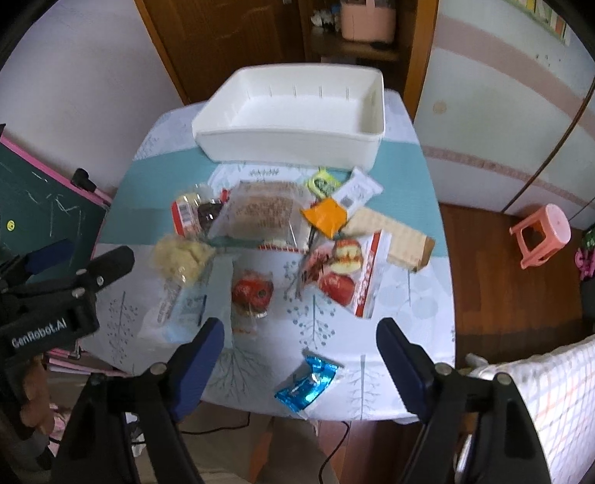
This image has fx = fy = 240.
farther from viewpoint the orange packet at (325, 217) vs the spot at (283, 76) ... The spot at (283, 76)
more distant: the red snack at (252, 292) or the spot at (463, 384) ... The red snack at (252, 292)
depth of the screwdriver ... Not found
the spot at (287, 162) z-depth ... 0.379 metres
